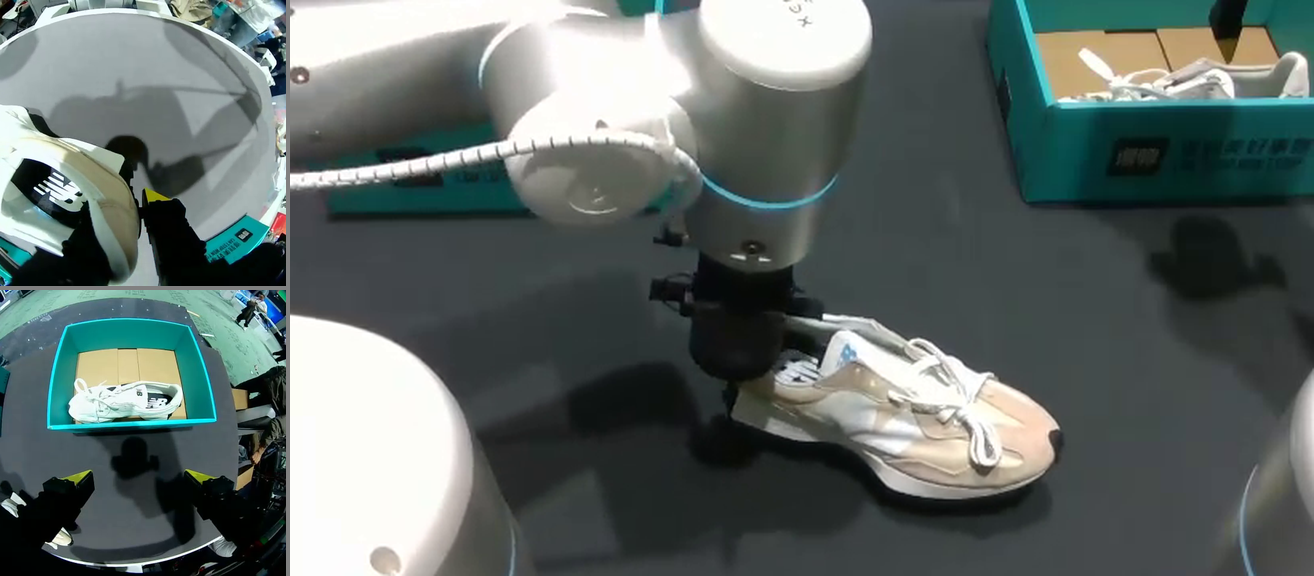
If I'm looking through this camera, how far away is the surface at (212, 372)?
Depth: 16.8 inches.
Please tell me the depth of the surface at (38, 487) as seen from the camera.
About 11.9 inches.
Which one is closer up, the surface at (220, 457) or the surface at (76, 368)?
The surface at (76, 368) is the nearer one.
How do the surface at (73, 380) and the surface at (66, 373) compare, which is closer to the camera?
The surface at (66, 373) is closer to the camera.
